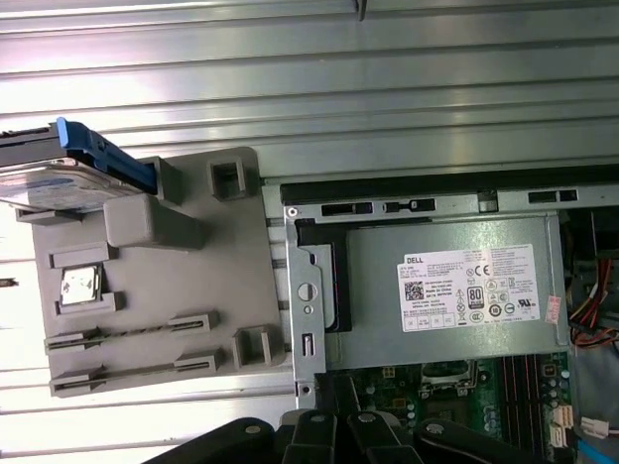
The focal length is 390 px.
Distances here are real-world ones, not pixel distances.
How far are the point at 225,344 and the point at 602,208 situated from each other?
0.305 meters

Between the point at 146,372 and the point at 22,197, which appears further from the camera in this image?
the point at 146,372

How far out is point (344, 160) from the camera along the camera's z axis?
38.1 centimetres

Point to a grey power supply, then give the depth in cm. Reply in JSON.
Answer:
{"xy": [447, 292], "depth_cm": 21.6}

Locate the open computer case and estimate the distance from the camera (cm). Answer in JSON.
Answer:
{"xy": [309, 292], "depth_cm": 20.1}

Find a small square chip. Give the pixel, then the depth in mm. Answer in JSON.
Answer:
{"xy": [78, 286], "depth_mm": 353}

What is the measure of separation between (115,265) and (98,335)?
0.066m

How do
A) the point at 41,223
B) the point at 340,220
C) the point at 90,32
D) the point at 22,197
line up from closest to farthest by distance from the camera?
the point at 340,220
the point at 22,197
the point at 41,223
the point at 90,32

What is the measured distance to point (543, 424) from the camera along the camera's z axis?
13.64 inches

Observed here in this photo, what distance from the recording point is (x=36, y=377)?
36.4 centimetres

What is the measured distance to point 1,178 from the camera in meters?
0.231

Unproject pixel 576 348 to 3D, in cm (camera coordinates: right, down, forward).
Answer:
(25.2, 11.0, 36.4)

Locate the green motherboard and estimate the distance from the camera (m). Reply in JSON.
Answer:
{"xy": [478, 389], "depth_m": 0.350}

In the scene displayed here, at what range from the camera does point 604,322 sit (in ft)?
1.062

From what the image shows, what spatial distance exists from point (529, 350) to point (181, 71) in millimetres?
374

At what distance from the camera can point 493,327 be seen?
0.216 metres

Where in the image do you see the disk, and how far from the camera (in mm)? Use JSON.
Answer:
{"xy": [54, 180], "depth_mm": 251}

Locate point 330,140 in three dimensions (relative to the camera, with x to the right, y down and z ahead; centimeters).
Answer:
(2.1, -8.9, 38.2)

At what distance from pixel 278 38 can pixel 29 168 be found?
0.260 meters

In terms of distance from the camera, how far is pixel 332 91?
15.17 inches

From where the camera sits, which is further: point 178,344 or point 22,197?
point 178,344

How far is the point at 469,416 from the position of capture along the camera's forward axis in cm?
34.8

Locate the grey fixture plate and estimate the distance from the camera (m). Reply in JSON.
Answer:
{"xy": [191, 284], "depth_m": 0.364}
